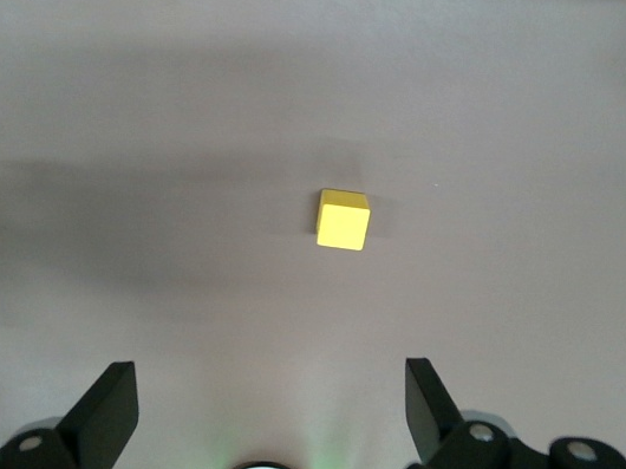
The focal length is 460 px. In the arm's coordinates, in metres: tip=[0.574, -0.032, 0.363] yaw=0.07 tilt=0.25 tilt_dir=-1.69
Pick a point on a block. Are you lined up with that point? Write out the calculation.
Block: pixel (343, 219)
Where the gripper would land: (303, 139)
Offset right in the picture ≈ 0.042 m
Offset up in the picture ≈ -0.076 m
Picture right, in the arm's axes = (cos(yaw), sin(yaw)) = (cos(0.07), sin(0.07)) = (0.998, 0.070)
Picture up, in the arm's axes = (-sin(yaw), cos(yaw)) = (-0.070, 0.998)
Move = offset right × picture right + offset up × picture up = 0.042 × (0.998, 0.070) + (-0.076) × (-0.070, 0.998) = (0.047, -0.073) m
New position = tip + move = (0.574, -0.032) + (0.047, -0.073) = (0.621, -0.105) m
Length of the move = √(0.047² + (-0.073)²) = 0.087 m
Lined up (within 0.02 m)? 0.087 ≥ 0.02, so no
